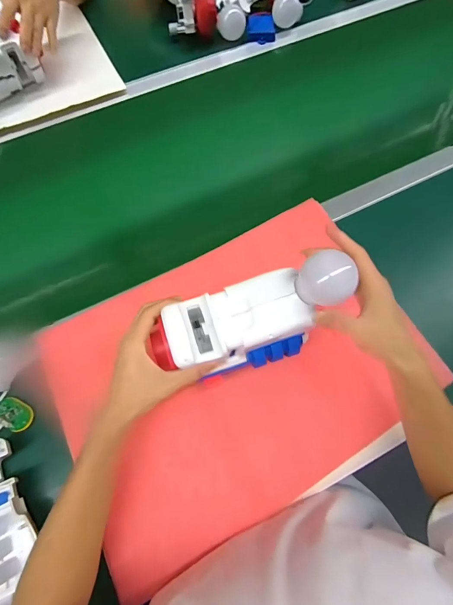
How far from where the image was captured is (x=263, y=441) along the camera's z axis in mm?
456

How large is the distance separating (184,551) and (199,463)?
4.01 inches

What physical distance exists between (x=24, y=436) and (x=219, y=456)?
0.926ft

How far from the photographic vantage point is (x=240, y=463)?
447mm

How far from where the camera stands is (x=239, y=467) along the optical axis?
17.51 inches

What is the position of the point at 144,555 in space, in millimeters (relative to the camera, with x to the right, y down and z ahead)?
(-104, 318, 395)

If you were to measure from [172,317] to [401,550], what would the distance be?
12.44 inches

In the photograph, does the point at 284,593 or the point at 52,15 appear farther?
the point at 52,15

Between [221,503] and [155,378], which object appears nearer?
[155,378]

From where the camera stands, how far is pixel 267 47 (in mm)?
712

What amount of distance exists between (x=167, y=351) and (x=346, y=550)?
250mm

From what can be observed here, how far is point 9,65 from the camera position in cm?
59.3

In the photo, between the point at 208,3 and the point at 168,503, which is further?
the point at 208,3

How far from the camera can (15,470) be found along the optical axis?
43.9cm

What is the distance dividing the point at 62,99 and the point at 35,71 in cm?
7.1

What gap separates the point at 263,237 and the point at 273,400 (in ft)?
0.87

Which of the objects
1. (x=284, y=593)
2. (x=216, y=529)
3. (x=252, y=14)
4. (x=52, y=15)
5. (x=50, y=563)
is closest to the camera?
(x=284, y=593)

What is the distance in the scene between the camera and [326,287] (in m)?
0.32

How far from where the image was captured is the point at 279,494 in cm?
43.2

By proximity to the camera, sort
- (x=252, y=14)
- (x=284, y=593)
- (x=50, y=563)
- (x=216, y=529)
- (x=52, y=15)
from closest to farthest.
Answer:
1. (x=284, y=593)
2. (x=50, y=563)
3. (x=216, y=529)
4. (x=52, y=15)
5. (x=252, y=14)

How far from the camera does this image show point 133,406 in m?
0.34

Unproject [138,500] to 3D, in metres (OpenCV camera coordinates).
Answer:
(-0.116, 0.262, 0.415)

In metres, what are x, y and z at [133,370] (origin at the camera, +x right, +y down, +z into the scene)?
(-0.102, 0.074, 0.346)
